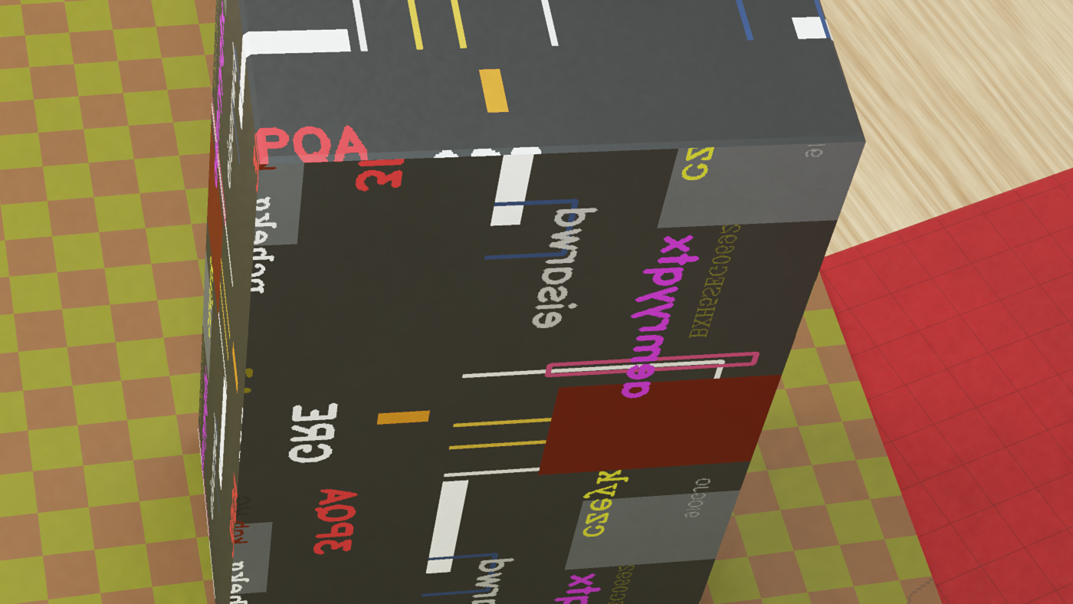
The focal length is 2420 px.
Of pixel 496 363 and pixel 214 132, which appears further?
pixel 214 132

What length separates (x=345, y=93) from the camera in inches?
14.87

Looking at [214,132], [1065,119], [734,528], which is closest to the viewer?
[214,132]

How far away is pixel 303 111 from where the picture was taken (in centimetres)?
37.4

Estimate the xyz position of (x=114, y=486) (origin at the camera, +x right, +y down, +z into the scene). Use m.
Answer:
(-0.092, 0.040, 0.524)

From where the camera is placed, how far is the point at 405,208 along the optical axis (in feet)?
1.25

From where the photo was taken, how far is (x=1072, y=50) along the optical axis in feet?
5.46

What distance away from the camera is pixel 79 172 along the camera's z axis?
0.58 m

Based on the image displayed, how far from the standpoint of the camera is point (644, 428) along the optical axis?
0.44 meters

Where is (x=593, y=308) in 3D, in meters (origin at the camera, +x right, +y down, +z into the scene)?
(0.010, 0.001, 0.411)

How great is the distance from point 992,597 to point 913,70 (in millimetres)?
1126

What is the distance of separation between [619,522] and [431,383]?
65mm

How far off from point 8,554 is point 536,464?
13.0cm

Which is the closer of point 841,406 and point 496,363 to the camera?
point 496,363

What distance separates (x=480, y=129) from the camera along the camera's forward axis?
1.236 feet

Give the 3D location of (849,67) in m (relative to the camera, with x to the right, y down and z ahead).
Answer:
(0.211, -0.158, 1.625)

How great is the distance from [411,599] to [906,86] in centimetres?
119.2

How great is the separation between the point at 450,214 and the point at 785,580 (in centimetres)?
18.0

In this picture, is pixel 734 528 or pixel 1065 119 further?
pixel 1065 119

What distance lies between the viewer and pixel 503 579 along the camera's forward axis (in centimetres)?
47.9

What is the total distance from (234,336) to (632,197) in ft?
0.27

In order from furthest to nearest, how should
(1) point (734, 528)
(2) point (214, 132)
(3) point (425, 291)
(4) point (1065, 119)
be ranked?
(4) point (1065, 119), (1) point (734, 528), (2) point (214, 132), (3) point (425, 291)

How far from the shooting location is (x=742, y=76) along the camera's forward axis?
1.284ft
